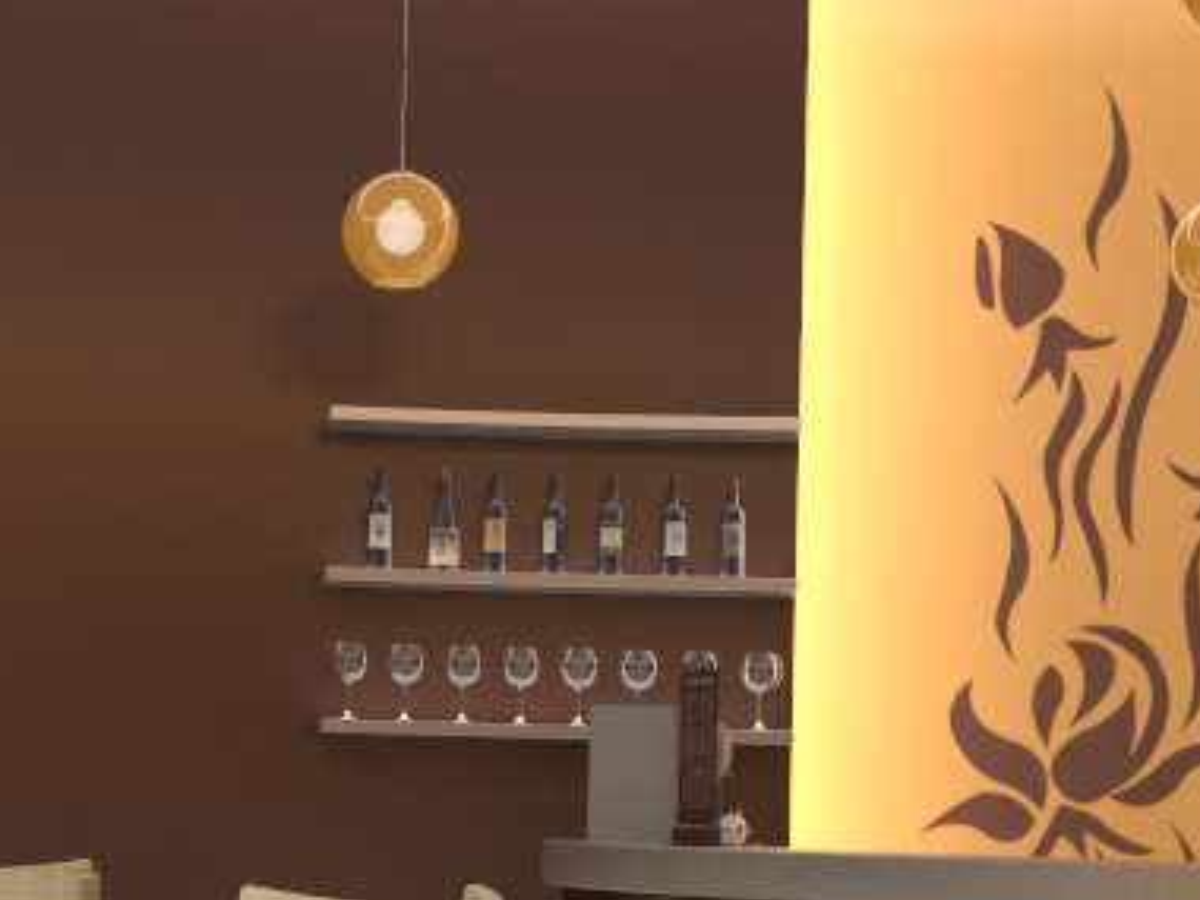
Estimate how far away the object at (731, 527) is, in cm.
788.2
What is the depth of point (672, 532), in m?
7.858
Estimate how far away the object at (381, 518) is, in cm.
788.7
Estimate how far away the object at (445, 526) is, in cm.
791.5
